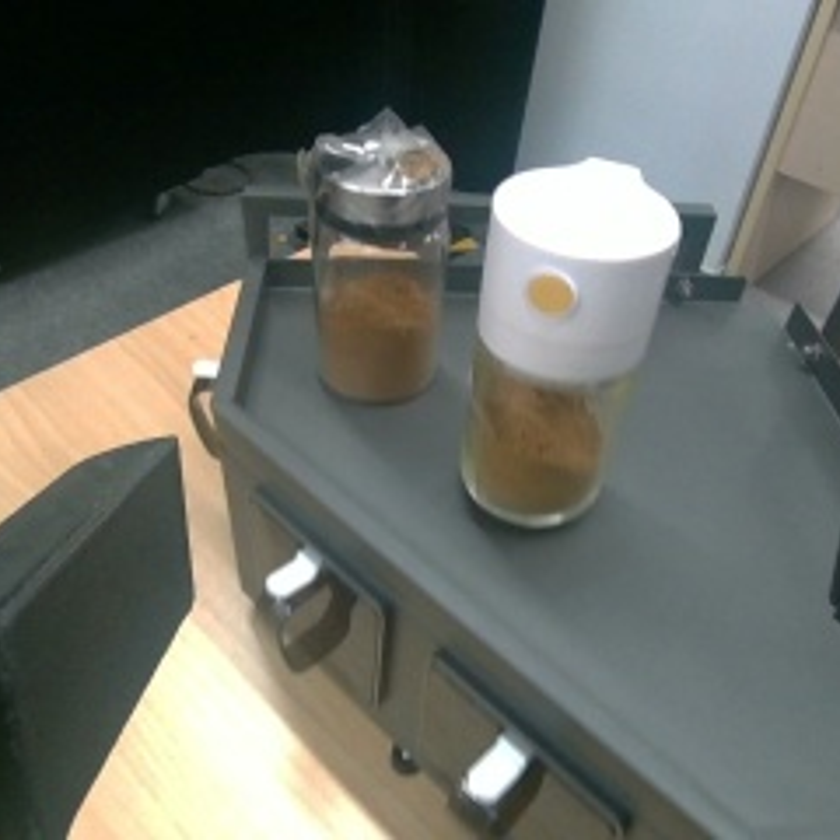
Q: Estimate the silver-lidded jar @ 379,264's real width, not how big it looks in the image.
A: 0.061 m
Q: Compare the white-capped jar @ 565,344 with the silver-lidded jar @ 379,264: which one is closer to the camera?
A: the white-capped jar
Q: Report the longest visible dimension of the silver-lidded jar @ 379,264.
A: 0.126 m
Q: Q: distance between the silver-lidded jar @ 379,264 and the white-capped jar @ 565,344?
A: 0.104 m
